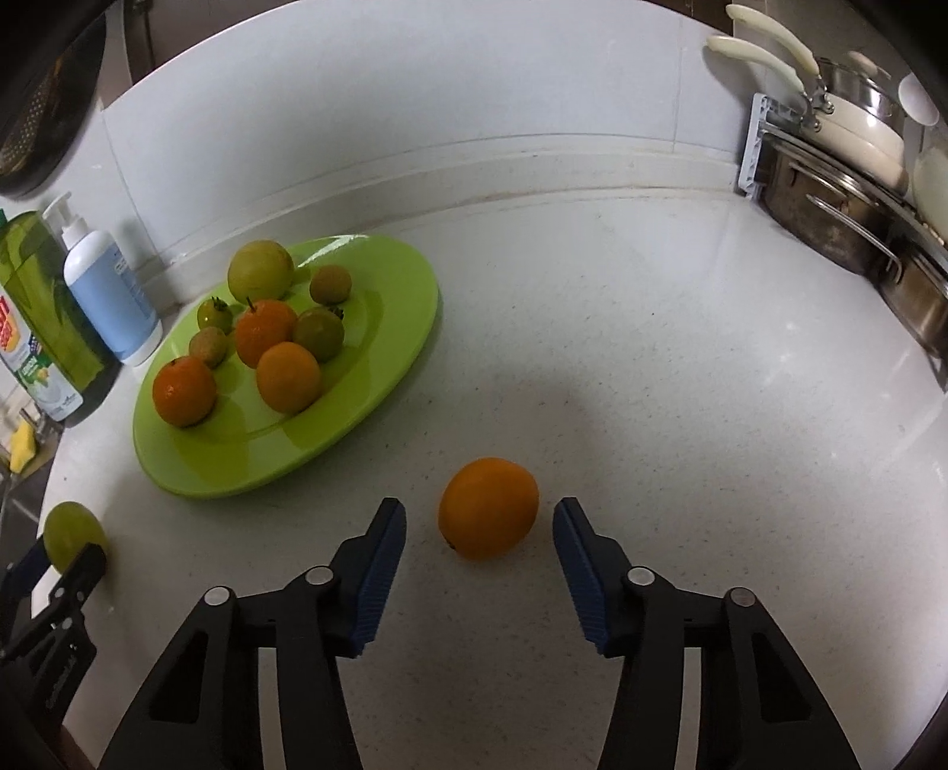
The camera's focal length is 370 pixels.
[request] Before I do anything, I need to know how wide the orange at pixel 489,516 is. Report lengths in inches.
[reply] That'd be about 1.4 inches.
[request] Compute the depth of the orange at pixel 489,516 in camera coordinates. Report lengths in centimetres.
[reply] Maybe 10.9 centimetres.
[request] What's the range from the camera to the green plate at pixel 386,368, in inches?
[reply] Somewhere near 6.4 inches.
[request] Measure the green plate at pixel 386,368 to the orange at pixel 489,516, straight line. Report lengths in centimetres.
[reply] Just about 8.6 centimetres.
